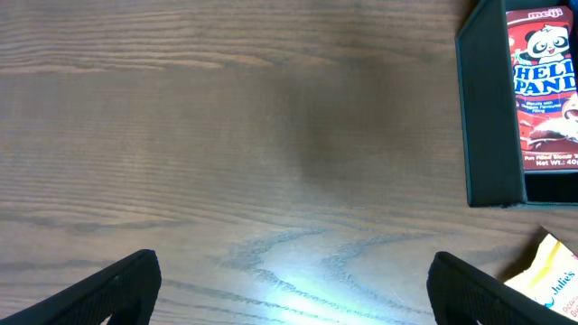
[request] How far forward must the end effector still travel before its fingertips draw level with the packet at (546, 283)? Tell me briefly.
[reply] Approximately 10.7 centimetres.
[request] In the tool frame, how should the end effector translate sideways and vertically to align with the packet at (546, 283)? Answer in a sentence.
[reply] To center the packet at (546, 283) on the tool axis, the gripper moves 21.8 centimetres to the right and 12.9 centimetres down.
